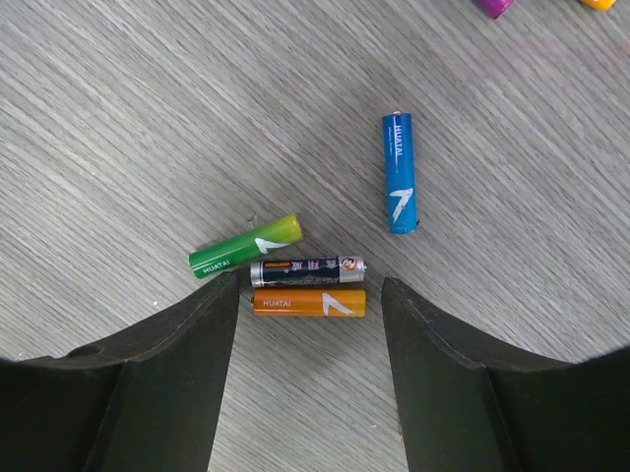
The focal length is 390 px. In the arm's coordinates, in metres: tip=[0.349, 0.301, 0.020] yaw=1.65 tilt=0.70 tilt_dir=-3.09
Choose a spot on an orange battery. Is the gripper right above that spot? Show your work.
Orange battery: at (272, 302)
Going straight down, the gripper lands at: (309, 282)
Offset right in the picture ≈ -0.014 m
Offset up in the picture ≈ -0.007 m
Picture right, in the arm's axes = (cos(yaw), sin(yaw)) = (cos(1.65), sin(1.65)) = (-0.079, 0.997)
Picture up, in the arm's axes = (-sin(yaw), cos(yaw)) = (-0.997, -0.079)
Move = offset right * picture right + offset up * picture up = -0.014 * (-0.079, 0.997) + (-0.007) * (-0.997, -0.079) = (0.008, -0.013) m
New position = tip + move = (0.349, 0.301) + (0.008, -0.013) = (0.357, 0.288) m
Length of the move = sqrt(0.008^2 + (-0.013)^2) = 0.015 m
Lined up (within 0.02 m)? 0.015 < 0.02, so yes
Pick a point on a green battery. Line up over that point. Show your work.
Green battery: at (281, 233)
Going straight down, the gripper lands at: (309, 282)
Offset right in the picture ≈ -0.009 m
Offset up in the picture ≈ 0.020 m
Picture right, in the arm's axes = (cos(yaw), sin(yaw)) = (cos(1.65), sin(1.65)) = (-0.079, 0.997)
Picture up, in the arm's axes = (-sin(yaw), cos(yaw)) = (-0.997, -0.079)
Move = offset right * picture right + offset up * picture up = -0.009 * (-0.079, 0.997) + 0.020 * (-0.997, -0.079) = (-0.019, -0.011) m
New position = tip + move = (0.349, 0.301) + (-0.019, -0.011) = (0.330, 0.290) m
Length of the move = sqrt((-0.019)^2 + (-0.011)^2) = 0.022 m
Already lined up (within 0.02 m)? 0.022 >= 0.02, so no
